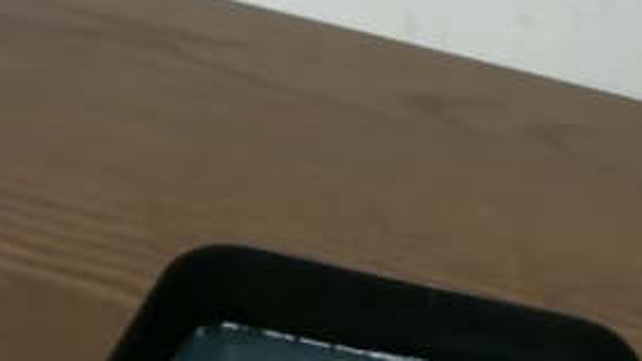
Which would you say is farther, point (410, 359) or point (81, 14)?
point (81, 14)

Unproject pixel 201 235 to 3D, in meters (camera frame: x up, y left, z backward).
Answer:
(-0.027, 0.055, -0.383)

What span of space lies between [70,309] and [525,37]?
0.39m

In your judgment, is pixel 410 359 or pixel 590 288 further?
pixel 590 288

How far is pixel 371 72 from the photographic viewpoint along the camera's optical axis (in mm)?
555

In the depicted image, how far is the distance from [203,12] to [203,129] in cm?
17.0

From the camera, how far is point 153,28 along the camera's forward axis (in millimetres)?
565

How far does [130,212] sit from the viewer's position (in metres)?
0.39

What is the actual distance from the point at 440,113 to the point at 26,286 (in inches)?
11.01

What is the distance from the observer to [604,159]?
490 millimetres

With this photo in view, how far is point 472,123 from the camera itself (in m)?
0.51

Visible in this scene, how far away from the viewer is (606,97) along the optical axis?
570 mm

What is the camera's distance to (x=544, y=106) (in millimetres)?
544

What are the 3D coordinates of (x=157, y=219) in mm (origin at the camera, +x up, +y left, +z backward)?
(-19, 77, -390)

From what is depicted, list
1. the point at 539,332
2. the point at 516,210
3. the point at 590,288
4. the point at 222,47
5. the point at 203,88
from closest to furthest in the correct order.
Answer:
1. the point at 539,332
2. the point at 590,288
3. the point at 516,210
4. the point at 203,88
5. the point at 222,47

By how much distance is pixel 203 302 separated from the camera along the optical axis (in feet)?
1.03

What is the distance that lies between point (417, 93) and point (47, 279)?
282 mm

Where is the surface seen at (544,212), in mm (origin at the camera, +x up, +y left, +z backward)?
(-19, -132, -429)

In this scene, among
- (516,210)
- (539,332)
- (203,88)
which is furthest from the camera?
(203,88)

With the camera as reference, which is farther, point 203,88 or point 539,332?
point 203,88

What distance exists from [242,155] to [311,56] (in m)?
0.14

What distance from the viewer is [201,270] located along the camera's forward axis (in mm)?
305

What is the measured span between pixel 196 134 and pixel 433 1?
0.23 meters
